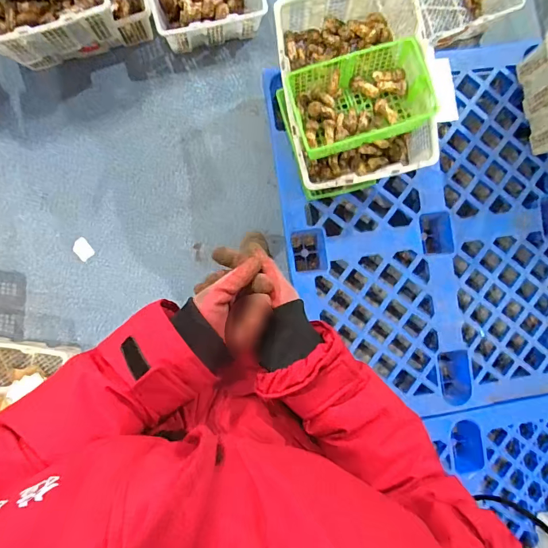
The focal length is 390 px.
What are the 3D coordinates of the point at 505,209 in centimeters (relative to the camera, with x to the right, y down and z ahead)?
(78.3, -21.8, 130.2)

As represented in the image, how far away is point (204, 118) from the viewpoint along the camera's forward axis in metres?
1.322

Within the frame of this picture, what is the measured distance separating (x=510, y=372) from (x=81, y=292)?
1470 mm

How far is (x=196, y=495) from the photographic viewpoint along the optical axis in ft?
0.568

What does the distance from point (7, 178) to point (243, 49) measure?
0.907 m

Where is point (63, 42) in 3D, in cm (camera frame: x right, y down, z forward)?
(-60.4, -66.5, 110.6)

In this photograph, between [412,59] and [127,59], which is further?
[127,59]

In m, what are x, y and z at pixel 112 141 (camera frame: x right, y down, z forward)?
(-0.544, -0.448, 1.298)

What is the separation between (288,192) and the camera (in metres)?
1.206

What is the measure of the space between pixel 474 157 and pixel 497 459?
1.005 m

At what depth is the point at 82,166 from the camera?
1.292 metres

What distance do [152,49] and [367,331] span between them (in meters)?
1.183

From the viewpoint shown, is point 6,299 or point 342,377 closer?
point 342,377

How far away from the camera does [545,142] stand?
1207 millimetres

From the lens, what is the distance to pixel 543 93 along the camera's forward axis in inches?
46.06

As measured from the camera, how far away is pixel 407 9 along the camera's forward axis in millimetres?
1021

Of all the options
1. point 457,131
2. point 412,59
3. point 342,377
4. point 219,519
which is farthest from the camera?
point 457,131

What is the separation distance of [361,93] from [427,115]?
185mm

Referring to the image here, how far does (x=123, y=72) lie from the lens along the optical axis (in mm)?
1301

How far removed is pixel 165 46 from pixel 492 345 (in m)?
1.488

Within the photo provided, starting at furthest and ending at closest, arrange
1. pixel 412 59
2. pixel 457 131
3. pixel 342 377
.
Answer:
pixel 457 131 > pixel 412 59 > pixel 342 377

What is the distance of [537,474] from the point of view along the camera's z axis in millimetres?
1256
